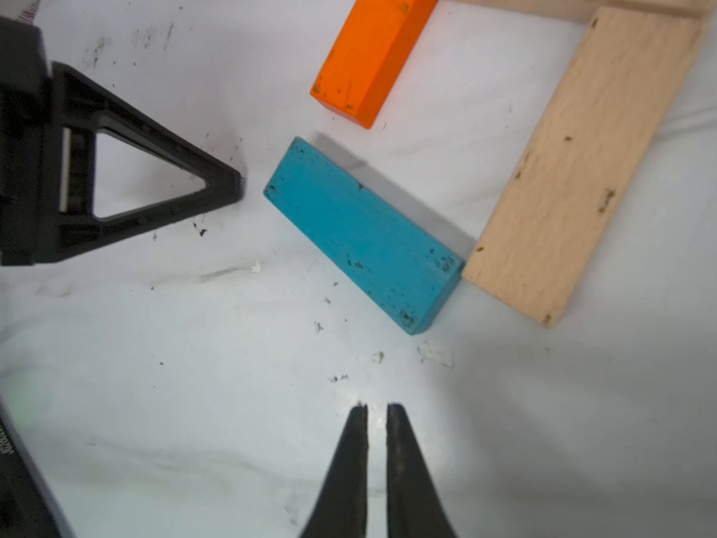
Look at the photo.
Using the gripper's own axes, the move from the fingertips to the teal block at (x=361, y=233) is 1 centimeter to the left, 3 centimeters up and 5 centimeters forward.
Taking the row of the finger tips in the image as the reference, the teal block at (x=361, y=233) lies above it.
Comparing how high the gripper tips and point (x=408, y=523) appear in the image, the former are higher.
